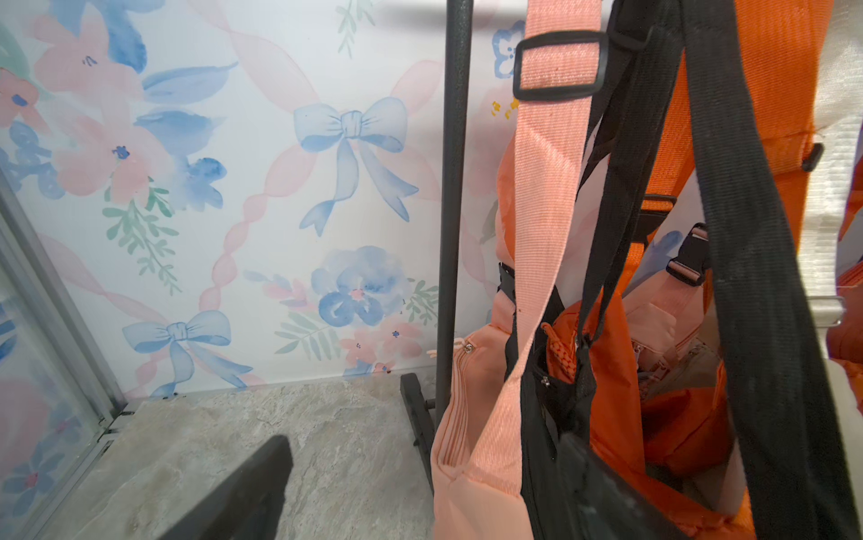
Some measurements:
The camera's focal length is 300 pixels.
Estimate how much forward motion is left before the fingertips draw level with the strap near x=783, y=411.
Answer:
23 mm
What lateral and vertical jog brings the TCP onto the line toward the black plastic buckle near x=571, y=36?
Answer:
Right by 73 mm, up by 120 mm
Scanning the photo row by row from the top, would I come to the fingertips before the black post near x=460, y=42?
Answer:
No
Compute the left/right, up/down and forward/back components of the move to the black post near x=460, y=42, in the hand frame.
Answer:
Right by 20 mm, up by 122 mm, forward by 150 mm
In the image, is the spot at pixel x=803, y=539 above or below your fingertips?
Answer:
Below
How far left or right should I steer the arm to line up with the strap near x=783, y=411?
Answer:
Right by 145 mm
